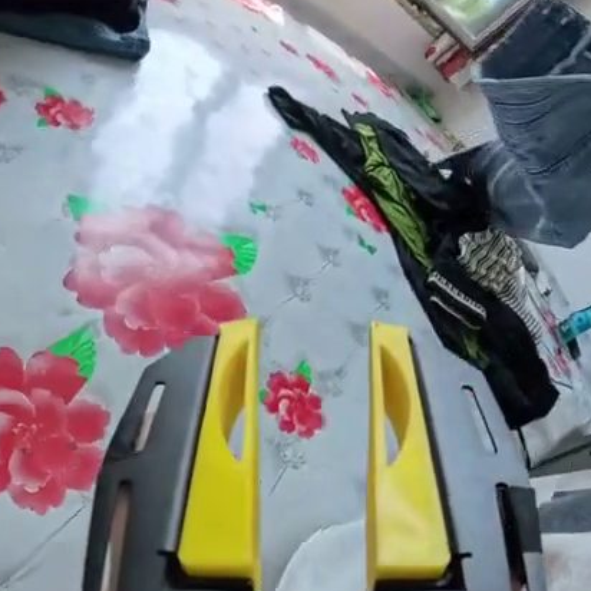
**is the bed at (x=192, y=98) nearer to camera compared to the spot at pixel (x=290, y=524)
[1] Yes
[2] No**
[2]

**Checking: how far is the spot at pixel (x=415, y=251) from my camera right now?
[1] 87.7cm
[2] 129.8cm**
[1]

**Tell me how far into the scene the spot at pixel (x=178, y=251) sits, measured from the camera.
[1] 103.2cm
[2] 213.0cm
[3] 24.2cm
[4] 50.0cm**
[4]

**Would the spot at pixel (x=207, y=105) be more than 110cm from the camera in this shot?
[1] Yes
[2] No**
[2]

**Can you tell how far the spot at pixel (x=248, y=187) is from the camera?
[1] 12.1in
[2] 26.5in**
[2]

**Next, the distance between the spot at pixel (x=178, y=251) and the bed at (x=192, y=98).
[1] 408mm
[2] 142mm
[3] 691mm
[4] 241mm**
[1]

